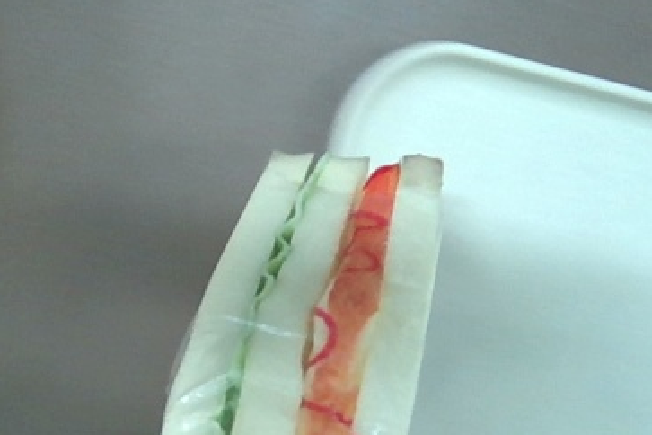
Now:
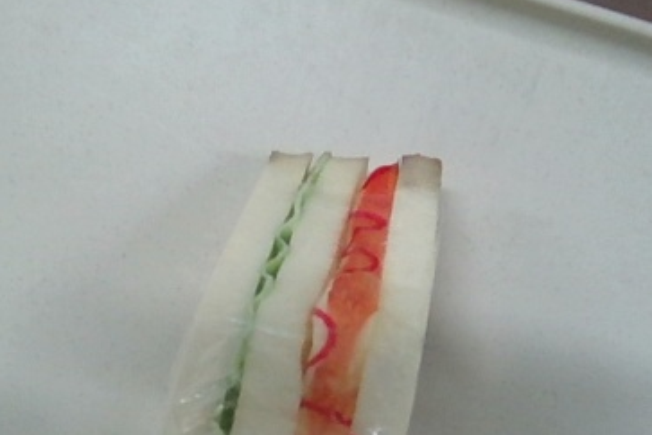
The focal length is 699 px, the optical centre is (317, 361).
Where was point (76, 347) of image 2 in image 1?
out of view
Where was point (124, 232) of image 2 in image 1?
[637, 375]
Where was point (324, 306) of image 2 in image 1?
moved
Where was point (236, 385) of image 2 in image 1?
moved
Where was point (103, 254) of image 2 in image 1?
[615, 391]
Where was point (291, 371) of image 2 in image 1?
moved
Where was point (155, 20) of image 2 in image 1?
out of view
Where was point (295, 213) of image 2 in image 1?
moved
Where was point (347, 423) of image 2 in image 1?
moved
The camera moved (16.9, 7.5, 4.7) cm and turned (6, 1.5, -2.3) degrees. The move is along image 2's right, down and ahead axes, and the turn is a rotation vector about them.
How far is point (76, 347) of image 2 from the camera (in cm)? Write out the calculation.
Match in image 1: out of view, so can't triangulate
Depth by eye: about 22.0 cm
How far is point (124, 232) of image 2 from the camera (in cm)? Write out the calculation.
Match in image 1: (637, 375)
Lens distortion: small
With the camera's turn undone = (637, 375) rotated by (-6, -1.5, 2.3) degrees = (615, 461)
Disparity in x = 615 - 124 = 491 px
Pixels from centre = 615 - 317 = 298 px
Depth = (focal length * move right - pixels from centre * move ahead) / disparity = (699 * 16.9 - 298 * 4.7) / 491 = (11813.1 - 1400.6) / 491 = 10412.5 / 491 = 21.2 cm
